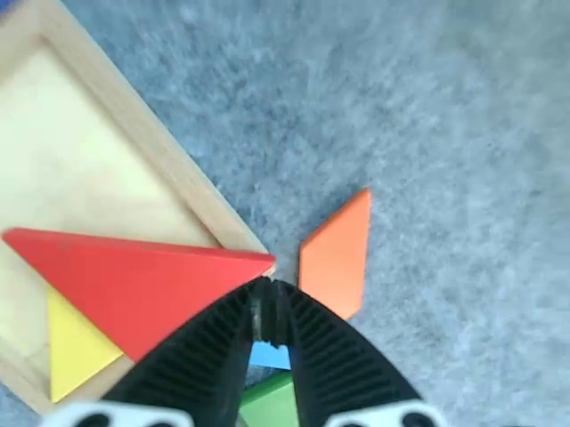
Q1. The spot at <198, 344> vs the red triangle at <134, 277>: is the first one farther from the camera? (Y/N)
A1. N

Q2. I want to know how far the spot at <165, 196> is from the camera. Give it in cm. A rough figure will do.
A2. Roughly 15 cm.

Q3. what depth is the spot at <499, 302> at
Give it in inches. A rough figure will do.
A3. The spot at <499, 302> sits about 7 in away.

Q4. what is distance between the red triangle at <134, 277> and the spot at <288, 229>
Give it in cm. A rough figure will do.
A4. roughly 6 cm

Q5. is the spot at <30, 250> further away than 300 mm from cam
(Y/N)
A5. N

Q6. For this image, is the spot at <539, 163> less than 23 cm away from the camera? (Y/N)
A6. Y

